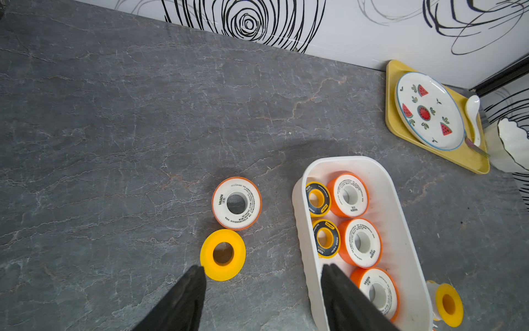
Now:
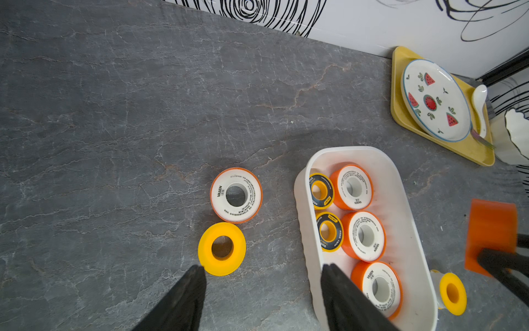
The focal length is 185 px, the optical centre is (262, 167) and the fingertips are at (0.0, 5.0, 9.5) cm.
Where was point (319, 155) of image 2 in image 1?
[315, 165]
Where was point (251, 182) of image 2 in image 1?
[251, 190]
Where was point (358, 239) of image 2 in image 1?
[354, 246]
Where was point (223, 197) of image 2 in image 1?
[224, 205]
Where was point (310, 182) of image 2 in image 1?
[307, 190]
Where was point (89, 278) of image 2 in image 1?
[97, 282]
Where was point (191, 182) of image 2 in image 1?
[194, 191]
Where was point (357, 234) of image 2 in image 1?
[354, 241]
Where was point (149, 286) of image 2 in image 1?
[153, 290]
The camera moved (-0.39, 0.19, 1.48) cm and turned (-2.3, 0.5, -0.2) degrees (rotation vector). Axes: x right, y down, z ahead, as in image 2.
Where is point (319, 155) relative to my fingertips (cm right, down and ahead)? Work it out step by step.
Same point in image 1: (315, 165)
Lens distortion: small
With the camera's turn undone = (315, 165) rotated by (2.3, -0.5, 0.2) degrees = (313, 158)
Shift in x = 313 − 319 = -6 px, too small to triangulate
Depth by eye ≈ 25.5 cm
Right of the camera ≈ 7.8 cm
Down from the camera ≈ -1.5 cm
From the fingertips = (right, down, depth) − fingertips = (7.8, -1.5, 25.5) − (0.0, 5.0, 9.5) = (7.8, -6.5, 16.0) cm
Is that point where the fingertips would close? no
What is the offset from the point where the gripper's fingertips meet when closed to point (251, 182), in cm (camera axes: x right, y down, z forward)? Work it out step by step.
Same point in image 1: (251, 190)
Lens distortion: small
With the camera's turn undone = (251, 190) rotated by (2.3, -0.5, 0.2) degrees = (249, 182)
Shift in x = 249 − 251 = -2 px, too small to triangulate
Depth by eye ≈ 26.2 cm
Right of the camera ≈ -1.6 cm
Down from the camera ≈ 1.9 cm
From the fingertips = (right, down, depth) − fingertips = (-1.6, 1.9, 26.2) − (0.0, 5.0, 9.5) = (-1.6, -3.1, 16.7) cm
Is that point where the fingertips would close? no
